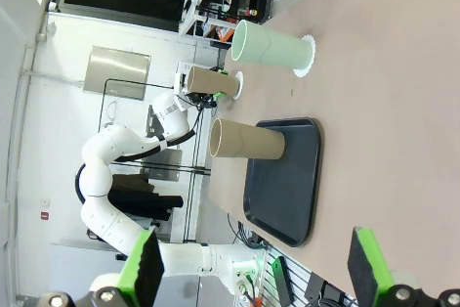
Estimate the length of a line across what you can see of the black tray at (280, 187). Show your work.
Real size ~ 26.6 cm
Edges: (275, 236), (288, 119)
Apparent size = sqrt((288 - 275)**2 + (236 - 119)**2) = 118 px
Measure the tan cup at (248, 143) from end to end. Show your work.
Real size ~ 17.0 cm
Edges: (210, 136), (283, 150)
Apparent size = sqrt((283 - 210)**2 + (150 - 136)**2) = 74 px
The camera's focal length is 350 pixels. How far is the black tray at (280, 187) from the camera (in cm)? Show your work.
Distance = focal length * real size / apparent size = 350 * 26.6 / 118 = 78.9 cm
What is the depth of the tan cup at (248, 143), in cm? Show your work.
Distance = focal length * real size / apparent size = 350 * 17.0 / 74 = 80.4 cm
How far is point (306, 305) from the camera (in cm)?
86.6
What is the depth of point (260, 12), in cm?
328.4
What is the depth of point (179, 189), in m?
4.669
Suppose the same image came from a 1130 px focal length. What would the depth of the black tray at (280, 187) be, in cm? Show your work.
Distance = focal length * real size / apparent size = 1130 * 26.6 / 118 = 254.7 cm
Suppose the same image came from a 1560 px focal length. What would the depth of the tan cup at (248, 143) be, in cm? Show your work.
Distance = focal length * real size / apparent size = 1560 * 17.0 / 74 = 358.4 cm
